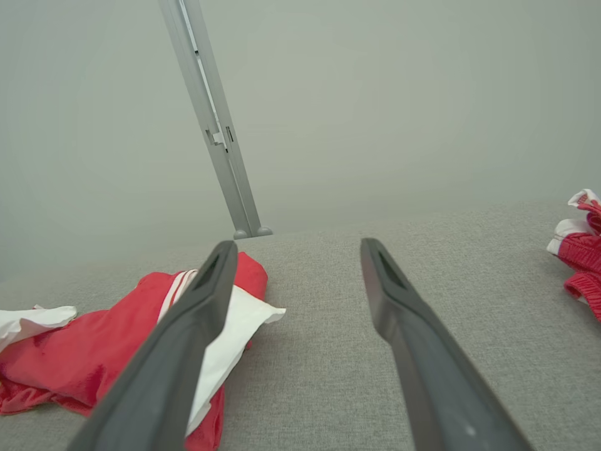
<question>How far away from the viewer does the garment near (93, 350) sit? Tell me briefly.</question>
<answer>Close to 24.6 centimetres.</answer>
<question>Between the garment near (93, 350) and the spot at (342, 384), how far is it? Tell me briefly.</question>
<answer>That's roughly 20.4 centimetres.</answer>
<question>How far is it from the spot at (51, 299) over to the spot at (463, 267)? Tell me briefly.</question>
<answer>Just about 54.3 centimetres.</answer>
<question>How far is the spot at (412, 352) away from the spot at (276, 155)? Tell me briefly.</question>
<answer>My estimate is 68.1 centimetres.</answer>
<question>Report the depth value at the spot at (276, 155). Tell me briefly.</question>
<answer>It's roughly 72.0 centimetres from the lens.</answer>
